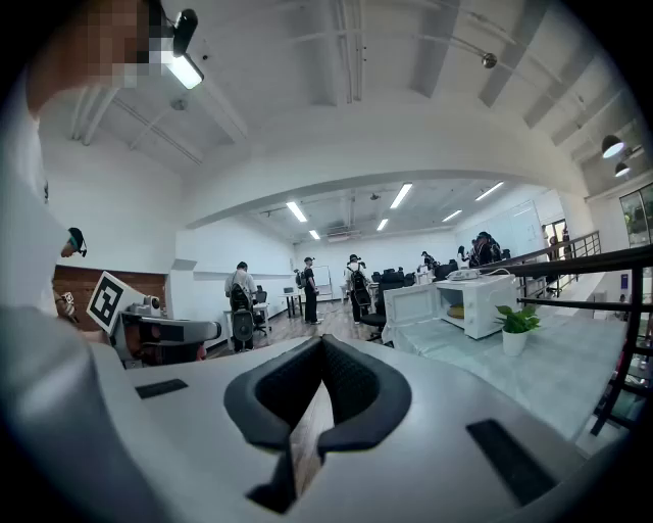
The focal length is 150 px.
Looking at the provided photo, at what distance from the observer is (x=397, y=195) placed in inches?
137.79

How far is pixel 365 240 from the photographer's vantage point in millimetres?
5691

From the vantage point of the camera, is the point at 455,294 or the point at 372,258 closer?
the point at 455,294

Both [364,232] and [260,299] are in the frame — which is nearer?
[260,299]

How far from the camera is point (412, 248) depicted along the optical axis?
5.421 meters

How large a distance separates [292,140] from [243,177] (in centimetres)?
80.8

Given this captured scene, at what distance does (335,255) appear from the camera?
579.0 centimetres

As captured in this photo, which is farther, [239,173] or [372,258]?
[372,258]

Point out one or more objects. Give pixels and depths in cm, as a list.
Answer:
- container (456, 311): 73.7 cm

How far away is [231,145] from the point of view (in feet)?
6.175

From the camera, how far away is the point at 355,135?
5.246 feet

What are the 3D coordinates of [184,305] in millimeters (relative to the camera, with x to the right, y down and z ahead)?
(-2106, 716, 1807)

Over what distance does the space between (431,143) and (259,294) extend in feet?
13.070

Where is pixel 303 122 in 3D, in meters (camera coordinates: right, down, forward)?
(-0.280, -1.886, 1.719)

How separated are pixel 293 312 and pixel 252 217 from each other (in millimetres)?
3401

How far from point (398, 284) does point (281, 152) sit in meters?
2.617

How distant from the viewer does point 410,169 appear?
57.40 inches

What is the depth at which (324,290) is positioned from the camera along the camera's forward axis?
5638 millimetres
